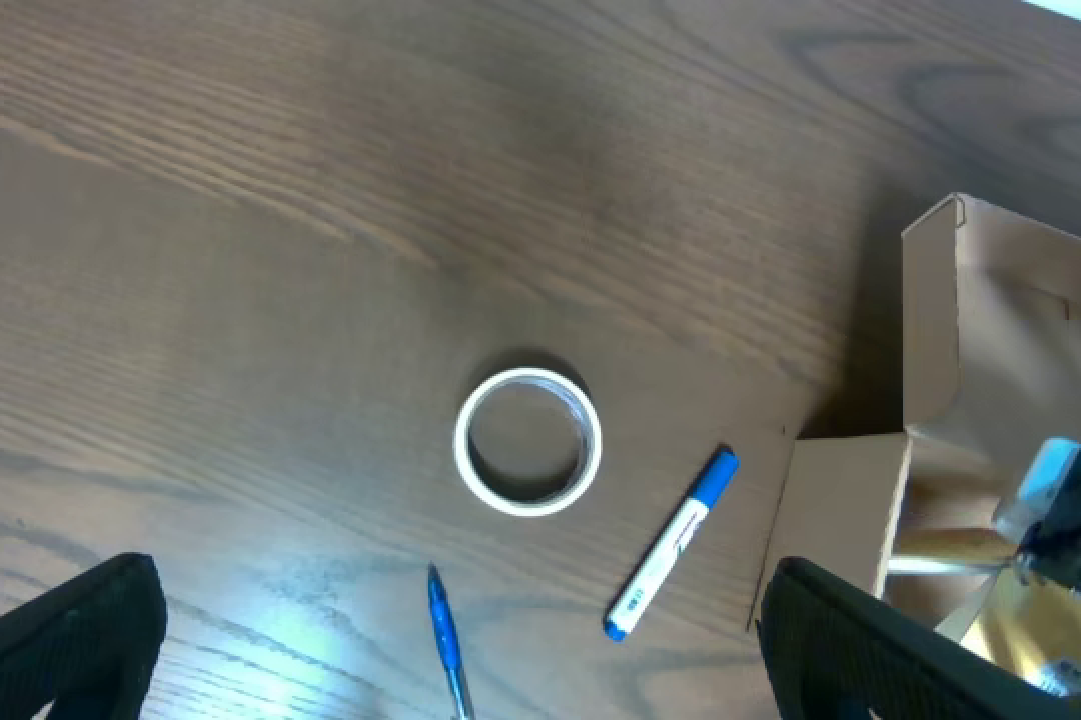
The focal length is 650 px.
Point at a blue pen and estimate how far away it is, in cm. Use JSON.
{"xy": [673, 541], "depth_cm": 41.0}
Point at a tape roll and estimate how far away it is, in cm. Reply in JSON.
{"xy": [525, 377], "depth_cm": 41.6}
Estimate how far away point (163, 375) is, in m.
0.409
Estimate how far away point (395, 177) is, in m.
0.441
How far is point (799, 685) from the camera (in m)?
0.086
